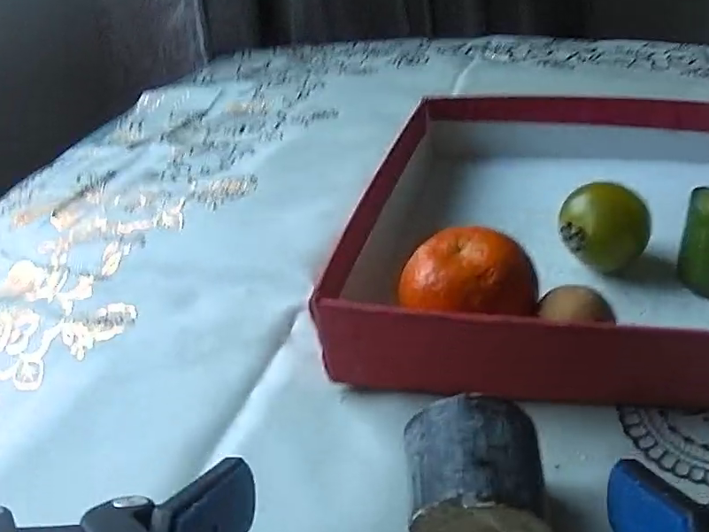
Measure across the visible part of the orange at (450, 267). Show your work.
Real size ≈ 4.1 cm
Edge pixels: (404, 266), (534, 271)
Size in the image = √((534 - 404)² + (271 - 266)²) = 130 px
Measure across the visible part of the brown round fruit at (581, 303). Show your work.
Real size ≈ 2.2 cm
Edge pixels: (540, 301), (609, 305)
Size in the image = √((609 - 540)² + (305 - 301)²) = 69 px
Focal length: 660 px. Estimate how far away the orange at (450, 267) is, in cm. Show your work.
Distance from the camera = focal length · real size / size in the image = 660 · 4.1 / 130 = 20.8 cm
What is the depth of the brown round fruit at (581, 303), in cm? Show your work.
Distance from the camera = focal length · real size / size in the image = 660 · 2.2 / 69 = 21.0 cm
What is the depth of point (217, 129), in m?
0.439
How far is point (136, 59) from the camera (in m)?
0.671
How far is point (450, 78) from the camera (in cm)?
47.2
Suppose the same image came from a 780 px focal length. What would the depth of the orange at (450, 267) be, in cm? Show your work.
Distance from the camera = focal length · real size / size in the image = 780 · 4.1 / 130 = 24.6 cm
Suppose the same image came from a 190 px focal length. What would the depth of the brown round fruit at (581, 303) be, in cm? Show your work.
Distance from the camera = focal length · real size / size in the image = 190 · 2.2 / 69 = 6.1 cm
